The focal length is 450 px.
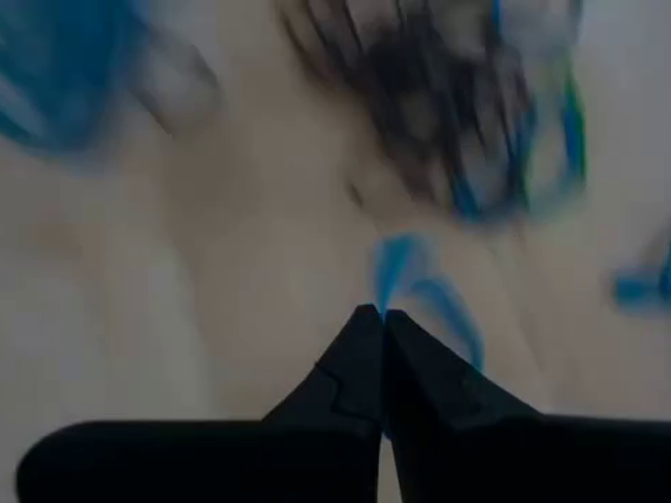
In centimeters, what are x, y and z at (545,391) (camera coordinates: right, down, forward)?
(8.4, 5.6, 18.1)

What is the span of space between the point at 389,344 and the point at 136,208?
0.511 ft

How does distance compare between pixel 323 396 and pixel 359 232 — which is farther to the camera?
pixel 359 232

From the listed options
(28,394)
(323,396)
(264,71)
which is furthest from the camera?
(264,71)

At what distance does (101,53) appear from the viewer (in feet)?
0.728

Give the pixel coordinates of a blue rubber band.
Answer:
(420, 285)

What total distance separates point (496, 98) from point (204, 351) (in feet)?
0.570

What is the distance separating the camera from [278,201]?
0.202 m

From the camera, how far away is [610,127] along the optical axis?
213mm

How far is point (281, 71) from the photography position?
0.220 m

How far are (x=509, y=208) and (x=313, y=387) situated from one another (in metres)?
0.160

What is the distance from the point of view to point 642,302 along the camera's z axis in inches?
7.49

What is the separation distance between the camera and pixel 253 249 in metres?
0.196

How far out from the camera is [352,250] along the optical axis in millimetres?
196

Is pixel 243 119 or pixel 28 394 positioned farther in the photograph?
pixel 243 119

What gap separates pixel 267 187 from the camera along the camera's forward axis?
0.203 m

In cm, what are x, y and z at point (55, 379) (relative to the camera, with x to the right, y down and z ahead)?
(-11.3, 5.1, 18.1)
